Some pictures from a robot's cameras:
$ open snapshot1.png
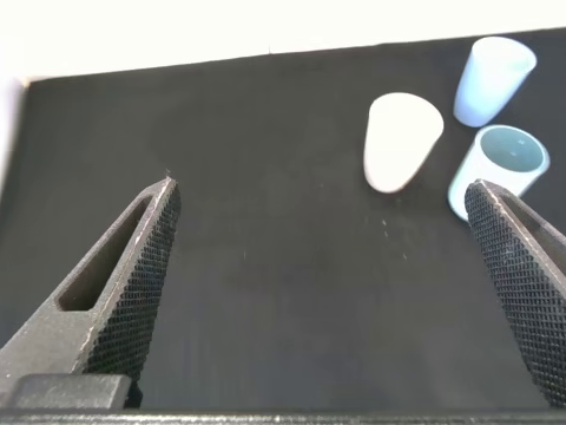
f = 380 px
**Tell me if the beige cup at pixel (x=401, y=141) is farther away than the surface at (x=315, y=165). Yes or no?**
no

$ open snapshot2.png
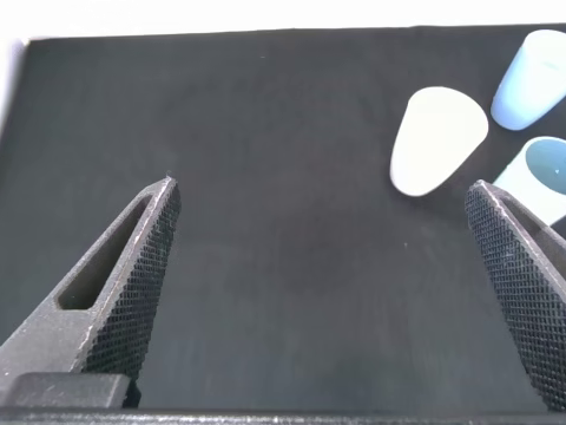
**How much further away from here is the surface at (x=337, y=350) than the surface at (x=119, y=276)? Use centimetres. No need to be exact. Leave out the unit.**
26

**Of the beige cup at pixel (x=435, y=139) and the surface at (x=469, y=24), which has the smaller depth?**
beige cup at pixel (x=435, y=139)

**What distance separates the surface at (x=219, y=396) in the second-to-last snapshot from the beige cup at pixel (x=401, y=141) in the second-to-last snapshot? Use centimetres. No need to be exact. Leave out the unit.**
31

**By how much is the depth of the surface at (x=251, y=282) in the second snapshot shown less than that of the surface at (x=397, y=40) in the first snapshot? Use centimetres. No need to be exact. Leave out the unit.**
29

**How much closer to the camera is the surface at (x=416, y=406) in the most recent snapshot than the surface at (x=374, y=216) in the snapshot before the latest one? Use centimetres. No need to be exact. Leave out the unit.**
13

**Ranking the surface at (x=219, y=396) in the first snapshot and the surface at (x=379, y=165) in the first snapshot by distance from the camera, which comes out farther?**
surface at (x=379, y=165) in the first snapshot

